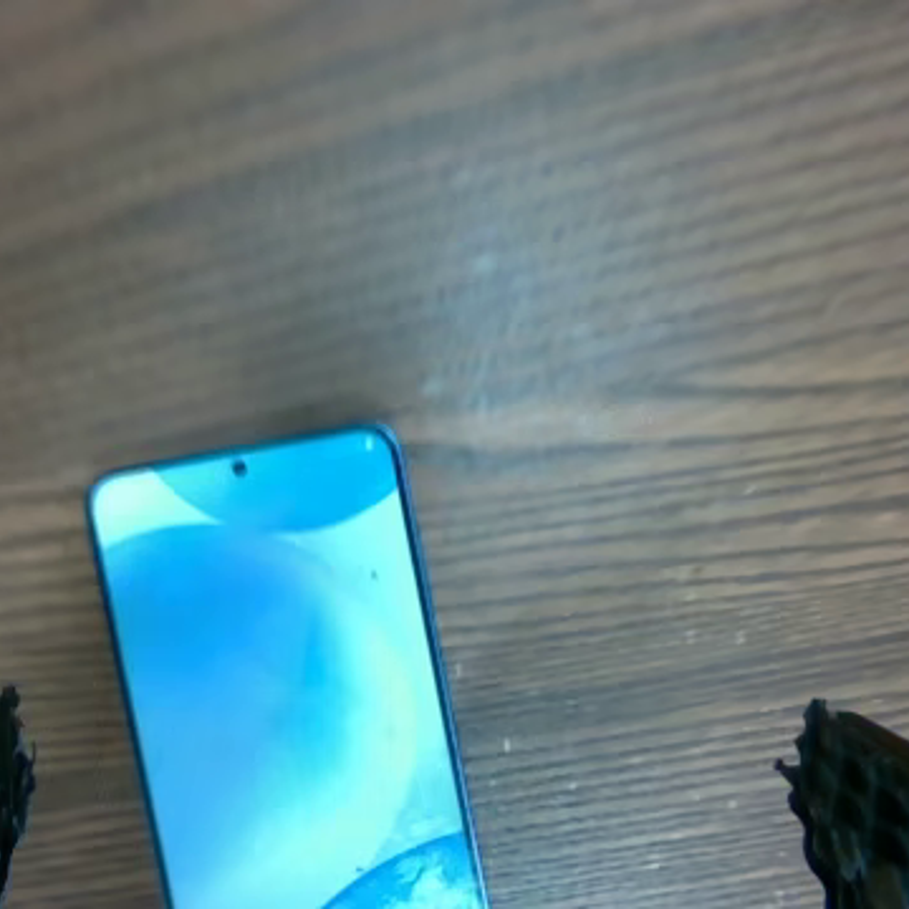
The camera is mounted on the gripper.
In camera coordinates, the phone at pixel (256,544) has a depth of 19.2 cm.
The lateral correction needed for the phone is to the left.
